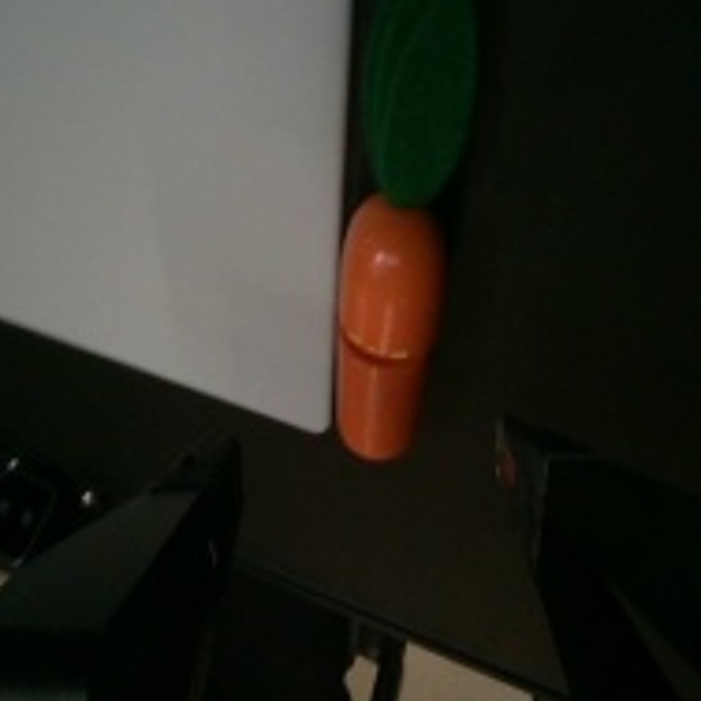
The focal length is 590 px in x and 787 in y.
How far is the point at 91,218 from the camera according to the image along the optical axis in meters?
0.255

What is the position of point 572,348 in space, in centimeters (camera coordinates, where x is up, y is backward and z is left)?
(0.0, -21.6, -8.1)

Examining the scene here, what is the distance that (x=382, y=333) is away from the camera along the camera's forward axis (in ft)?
0.666

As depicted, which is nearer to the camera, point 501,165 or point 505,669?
point 501,165

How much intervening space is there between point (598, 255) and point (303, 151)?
0.340ft

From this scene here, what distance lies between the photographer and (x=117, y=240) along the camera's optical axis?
256mm

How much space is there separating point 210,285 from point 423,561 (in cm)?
14.6

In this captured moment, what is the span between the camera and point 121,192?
243mm

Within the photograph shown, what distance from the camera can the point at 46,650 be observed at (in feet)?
0.230

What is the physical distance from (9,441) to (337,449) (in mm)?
223

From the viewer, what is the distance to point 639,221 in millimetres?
189

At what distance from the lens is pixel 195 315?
0.259m

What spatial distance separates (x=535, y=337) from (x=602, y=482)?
4.65 inches

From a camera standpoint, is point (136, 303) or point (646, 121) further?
point (136, 303)

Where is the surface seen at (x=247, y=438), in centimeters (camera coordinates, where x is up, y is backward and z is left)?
(-3.3, -29.4, 5.2)

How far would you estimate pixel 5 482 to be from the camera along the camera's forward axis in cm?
34.8

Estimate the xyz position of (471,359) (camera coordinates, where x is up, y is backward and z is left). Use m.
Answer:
(-0.003, -0.234, -0.048)

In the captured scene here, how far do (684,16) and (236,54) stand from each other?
135mm

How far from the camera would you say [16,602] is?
7.7 cm

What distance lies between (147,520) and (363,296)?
11.5 centimetres
